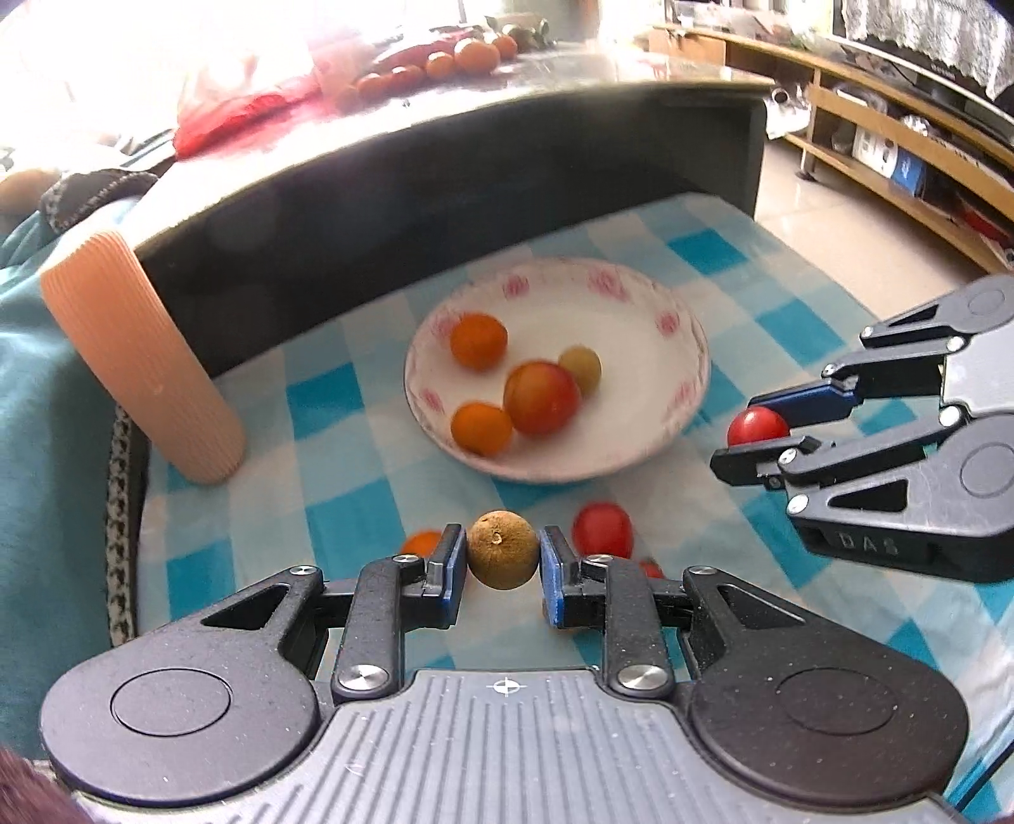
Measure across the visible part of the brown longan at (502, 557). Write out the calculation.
Actual size ≈ 2.6 cm
Opposite edges: (502, 510), (502, 590)
Apparent size = 590 − 510 = 80 px
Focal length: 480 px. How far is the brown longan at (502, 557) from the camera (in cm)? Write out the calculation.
Depth = focal length × actual size / apparent size = 480 × 2.6 / 80 = 15.6 cm
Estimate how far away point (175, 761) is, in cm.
3.6
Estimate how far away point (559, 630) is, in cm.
21.4
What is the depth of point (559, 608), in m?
0.10
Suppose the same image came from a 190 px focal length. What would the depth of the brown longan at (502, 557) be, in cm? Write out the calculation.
Depth = focal length × actual size / apparent size = 190 × 2.6 / 80 = 6.2 cm
